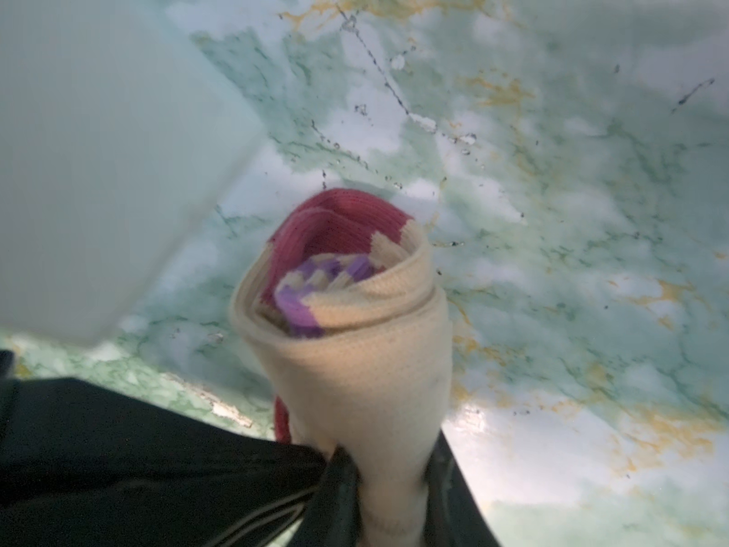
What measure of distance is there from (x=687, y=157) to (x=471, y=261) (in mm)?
79

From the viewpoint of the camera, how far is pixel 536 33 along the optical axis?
0.327 ft

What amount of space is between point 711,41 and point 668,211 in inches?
2.09

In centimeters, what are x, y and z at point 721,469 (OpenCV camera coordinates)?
(13.2, 6.8, 10.4)

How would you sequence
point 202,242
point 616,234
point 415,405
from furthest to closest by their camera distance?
point 202,242, point 616,234, point 415,405

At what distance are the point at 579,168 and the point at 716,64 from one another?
52 millimetres

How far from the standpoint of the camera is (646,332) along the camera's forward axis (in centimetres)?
10.4

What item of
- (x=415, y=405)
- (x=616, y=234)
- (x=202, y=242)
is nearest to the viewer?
(x=415, y=405)

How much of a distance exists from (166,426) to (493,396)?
0.106m

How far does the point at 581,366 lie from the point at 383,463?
0.084m

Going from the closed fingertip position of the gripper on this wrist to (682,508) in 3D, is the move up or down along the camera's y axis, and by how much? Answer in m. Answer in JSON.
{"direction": "down", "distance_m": 0.036}

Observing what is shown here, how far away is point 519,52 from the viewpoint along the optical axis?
0.332 feet

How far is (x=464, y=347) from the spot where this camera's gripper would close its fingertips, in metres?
0.045

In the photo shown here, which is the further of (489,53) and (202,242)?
(202,242)

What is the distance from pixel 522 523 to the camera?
121 millimetres

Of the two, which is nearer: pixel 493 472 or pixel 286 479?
pixel 286 479

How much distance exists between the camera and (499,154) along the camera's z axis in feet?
0.349

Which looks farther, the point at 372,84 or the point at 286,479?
the point at 372,84

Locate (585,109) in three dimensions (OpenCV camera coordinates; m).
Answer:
(0.077, -0.053, 0.099)

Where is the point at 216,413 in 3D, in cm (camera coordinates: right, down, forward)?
(-6.4, 5.8, 14.1)

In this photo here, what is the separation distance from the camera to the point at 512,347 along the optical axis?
4.47 inches

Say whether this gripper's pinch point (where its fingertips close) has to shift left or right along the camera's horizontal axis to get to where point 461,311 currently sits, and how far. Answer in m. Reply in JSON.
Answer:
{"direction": "right", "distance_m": 0.032}

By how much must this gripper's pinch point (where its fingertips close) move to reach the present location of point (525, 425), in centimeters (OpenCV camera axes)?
(5.7, 0.7, 2.1)

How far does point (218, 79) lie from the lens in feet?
0.404

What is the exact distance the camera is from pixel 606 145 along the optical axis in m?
0.099

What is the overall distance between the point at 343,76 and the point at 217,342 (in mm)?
114

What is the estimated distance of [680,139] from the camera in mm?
95
